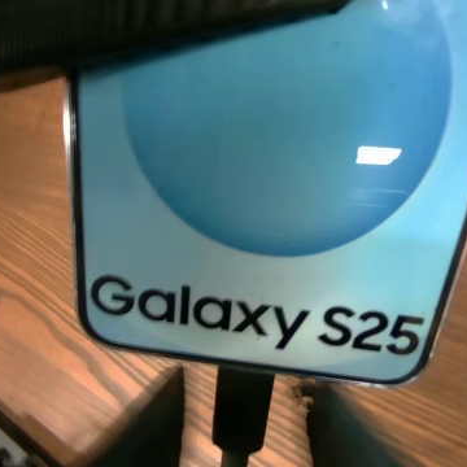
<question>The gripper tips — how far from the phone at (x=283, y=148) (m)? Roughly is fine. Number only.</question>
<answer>0.06</answer>
